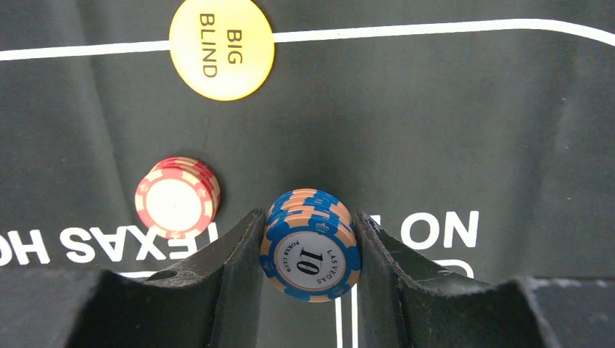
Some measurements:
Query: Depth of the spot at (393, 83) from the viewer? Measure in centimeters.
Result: approx. 15 cm
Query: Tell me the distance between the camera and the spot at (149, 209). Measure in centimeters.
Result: approx. 16 cm
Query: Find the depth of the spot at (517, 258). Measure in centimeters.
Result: approx. 18 cm
